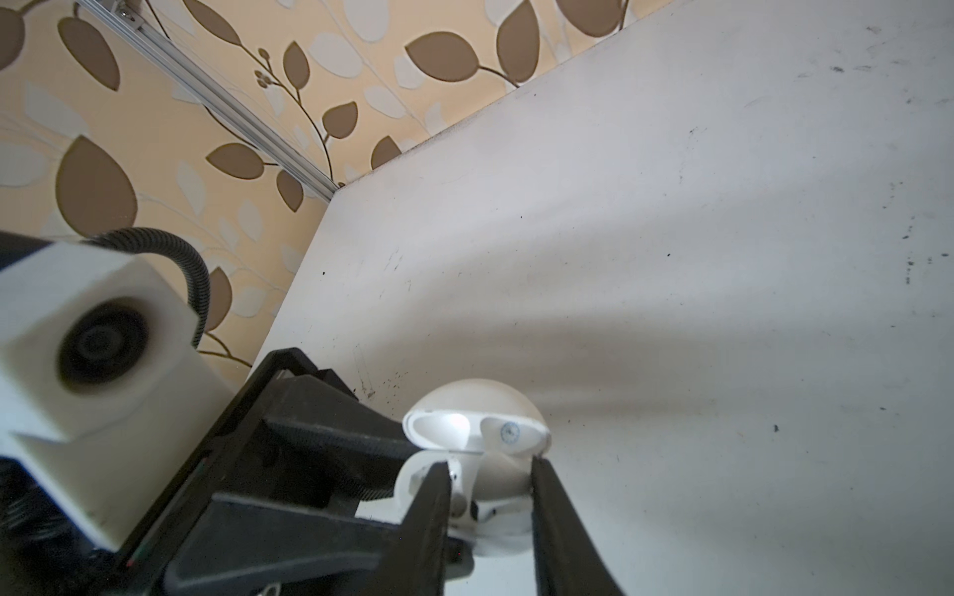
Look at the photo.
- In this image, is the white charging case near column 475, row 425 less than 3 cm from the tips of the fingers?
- Yes
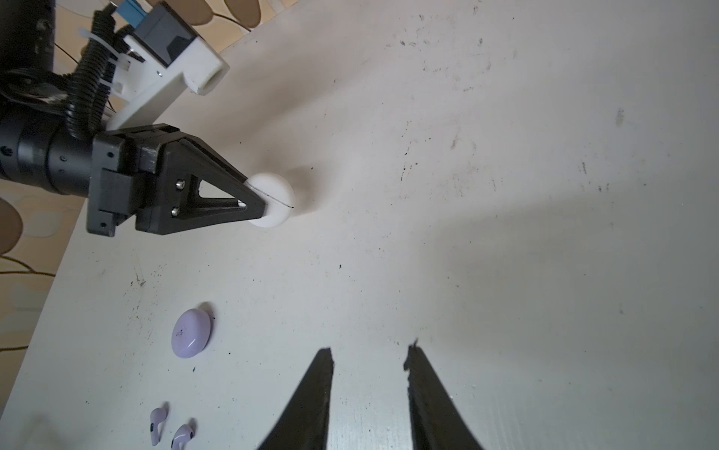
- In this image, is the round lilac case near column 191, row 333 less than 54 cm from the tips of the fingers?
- Yes
